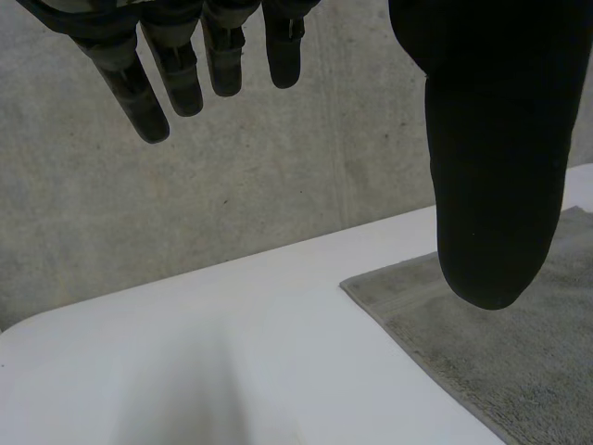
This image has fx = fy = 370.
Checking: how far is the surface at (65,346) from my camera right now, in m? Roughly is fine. Looks like 0.44 m.
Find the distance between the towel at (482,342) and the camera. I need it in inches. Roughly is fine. About 12 in.
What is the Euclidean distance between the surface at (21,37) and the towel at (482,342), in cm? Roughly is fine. I get 63 cm.
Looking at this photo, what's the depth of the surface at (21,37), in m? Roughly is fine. The camera is 0.46 m from the surface at (21,37).
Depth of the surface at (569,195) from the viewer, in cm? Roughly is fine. Somewhere near 66 cm.
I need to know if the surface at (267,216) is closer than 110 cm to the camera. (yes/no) Yes.
